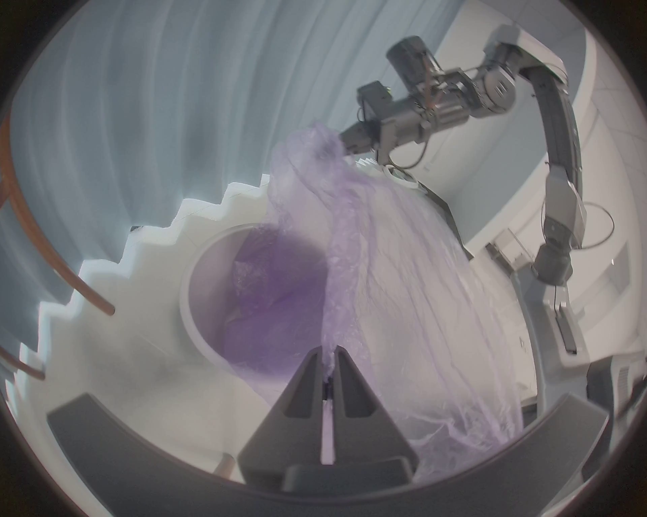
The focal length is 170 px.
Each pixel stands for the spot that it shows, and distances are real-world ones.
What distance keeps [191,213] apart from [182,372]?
513 millimetres

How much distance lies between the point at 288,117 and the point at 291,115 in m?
0.02

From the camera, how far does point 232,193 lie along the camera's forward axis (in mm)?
666

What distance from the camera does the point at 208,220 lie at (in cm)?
53.9

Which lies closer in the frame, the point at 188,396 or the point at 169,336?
the point at 188,396

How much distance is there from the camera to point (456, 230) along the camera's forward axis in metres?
1.33

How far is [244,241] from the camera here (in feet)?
0.87

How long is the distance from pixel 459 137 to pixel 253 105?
2147mm

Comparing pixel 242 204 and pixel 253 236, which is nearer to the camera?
pixel 253 236

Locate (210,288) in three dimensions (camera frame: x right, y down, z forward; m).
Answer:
(-0.181, 0.046, 0.248)

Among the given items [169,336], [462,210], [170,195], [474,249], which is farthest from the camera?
[462,210]

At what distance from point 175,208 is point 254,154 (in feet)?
1.15

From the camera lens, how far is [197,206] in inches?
21.75

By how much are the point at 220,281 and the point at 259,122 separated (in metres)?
0.56

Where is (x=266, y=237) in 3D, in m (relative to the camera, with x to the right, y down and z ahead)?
(-0.091, -0.034, 0.269)

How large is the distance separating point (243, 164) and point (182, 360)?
676mm

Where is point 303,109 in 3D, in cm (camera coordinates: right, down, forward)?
(-8.2, -61.5, 58.1)

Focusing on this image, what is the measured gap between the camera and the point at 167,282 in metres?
0.36

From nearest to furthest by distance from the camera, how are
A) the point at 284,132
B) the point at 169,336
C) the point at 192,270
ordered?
the point at 192,270 < the point at 169,336 < the point at 284,132

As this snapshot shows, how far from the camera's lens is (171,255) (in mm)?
408

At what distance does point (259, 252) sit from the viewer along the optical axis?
0.28 m

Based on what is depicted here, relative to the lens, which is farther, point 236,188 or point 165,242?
point 236,188

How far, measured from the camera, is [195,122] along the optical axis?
1.077ft
